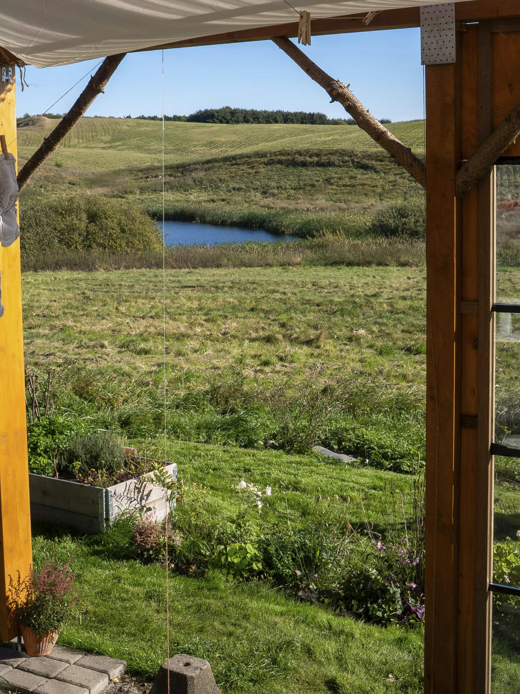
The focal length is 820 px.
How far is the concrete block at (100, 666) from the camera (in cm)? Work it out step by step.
Opposite edges: (83, 656), (124, 672)
Real size ≈ 20.1 cm
Size in pixels = √((124 − 83)² + (672 − 656)²) = 44 px
Distance = focal length × real size / size in pixels = 820 × 20.1 / 44 = 374.6 cm
